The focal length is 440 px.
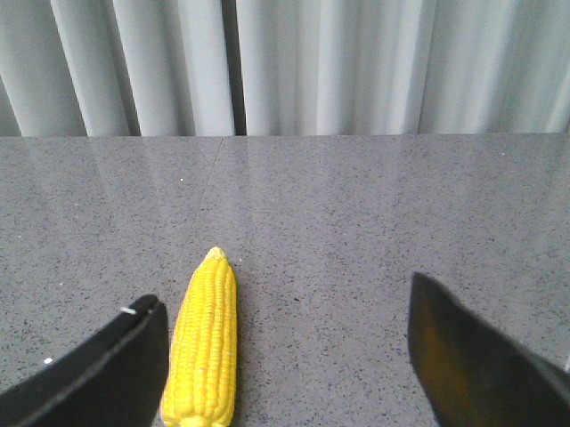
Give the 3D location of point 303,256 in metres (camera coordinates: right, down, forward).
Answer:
(0.022, 0.056, 0.462)

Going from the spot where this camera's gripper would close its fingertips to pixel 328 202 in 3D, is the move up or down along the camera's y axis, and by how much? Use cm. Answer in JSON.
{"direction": "up", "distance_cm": 3.3}

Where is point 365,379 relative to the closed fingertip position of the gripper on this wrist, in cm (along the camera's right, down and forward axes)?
(6.1, 10.4, 22.4)

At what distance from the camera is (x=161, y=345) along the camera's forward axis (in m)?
0.11

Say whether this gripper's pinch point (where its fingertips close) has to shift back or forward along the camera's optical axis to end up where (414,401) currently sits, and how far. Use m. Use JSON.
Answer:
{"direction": "forward", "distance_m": 0.208}

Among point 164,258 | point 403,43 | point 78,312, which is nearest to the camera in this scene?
point 78,312

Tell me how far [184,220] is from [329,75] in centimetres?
31.6

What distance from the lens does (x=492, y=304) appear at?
0.40m

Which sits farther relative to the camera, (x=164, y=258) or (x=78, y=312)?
(x=164, y=258)

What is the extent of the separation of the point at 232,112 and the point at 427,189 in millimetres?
332

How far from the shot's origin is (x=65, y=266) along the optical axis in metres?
0.46

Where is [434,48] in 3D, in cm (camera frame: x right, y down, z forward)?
(22.5, -22.9, 65.4)

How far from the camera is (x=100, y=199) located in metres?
0.56

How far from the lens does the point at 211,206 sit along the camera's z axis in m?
0.55

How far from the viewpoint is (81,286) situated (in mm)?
433

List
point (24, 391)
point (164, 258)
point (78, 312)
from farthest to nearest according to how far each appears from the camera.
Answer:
point (164, 258), point (78, 312), point (24, 391)

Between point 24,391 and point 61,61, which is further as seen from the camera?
point 61,61

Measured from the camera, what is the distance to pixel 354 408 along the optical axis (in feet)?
1.05

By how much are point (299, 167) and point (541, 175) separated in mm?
320

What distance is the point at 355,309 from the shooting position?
0.40 m

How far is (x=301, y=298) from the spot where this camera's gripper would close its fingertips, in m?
0.30

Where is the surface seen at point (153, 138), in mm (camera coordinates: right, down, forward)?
(-208, -105, 712)

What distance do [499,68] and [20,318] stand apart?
0.68 metres

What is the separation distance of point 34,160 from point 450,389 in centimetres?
70.0

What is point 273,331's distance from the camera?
0.38 m

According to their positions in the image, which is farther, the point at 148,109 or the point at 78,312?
the point at 148,109

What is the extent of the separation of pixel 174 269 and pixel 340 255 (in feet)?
0.57
